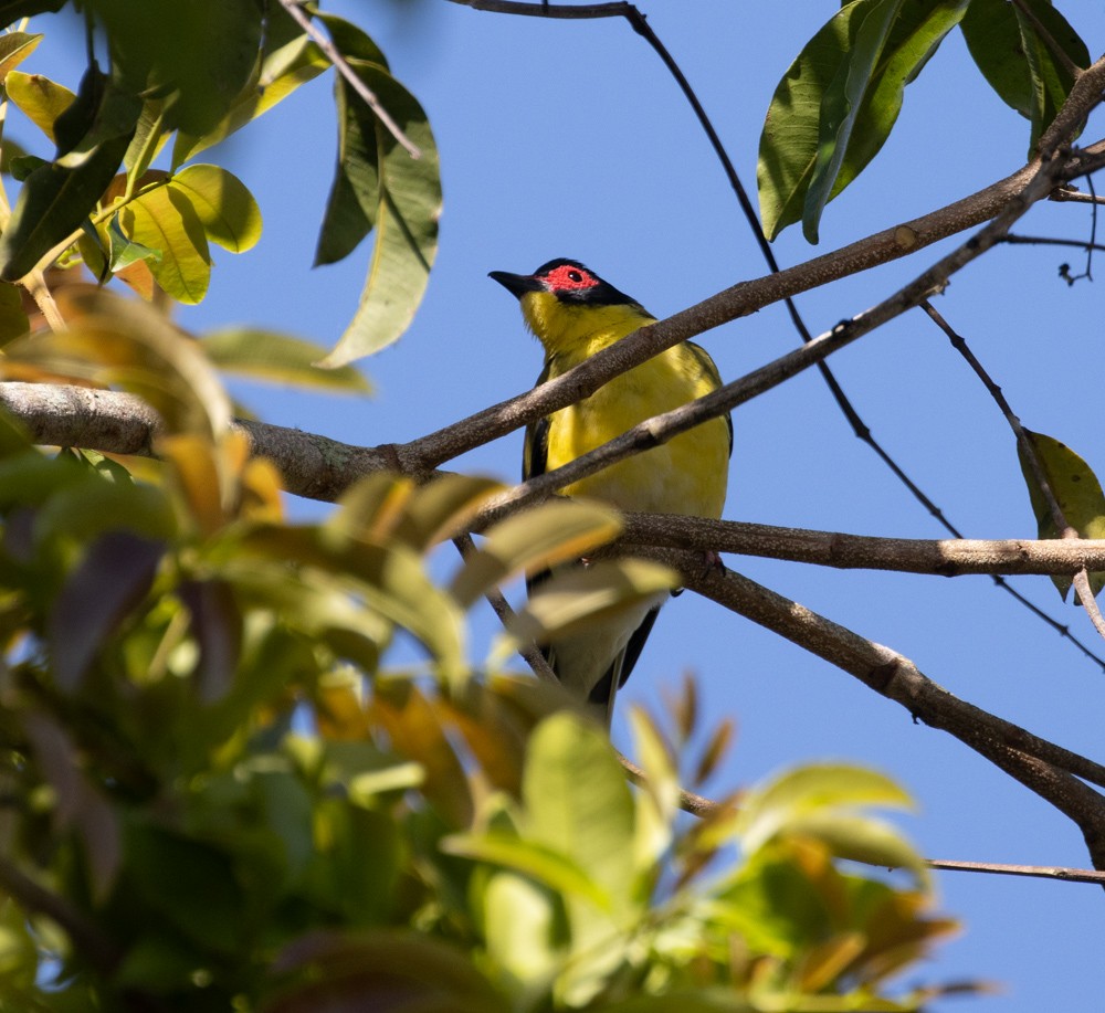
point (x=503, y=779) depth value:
708 mm
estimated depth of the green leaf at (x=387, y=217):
861 mm
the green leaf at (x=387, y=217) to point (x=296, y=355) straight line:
174 mm
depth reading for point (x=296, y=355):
701 mm
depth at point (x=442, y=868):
693 mm
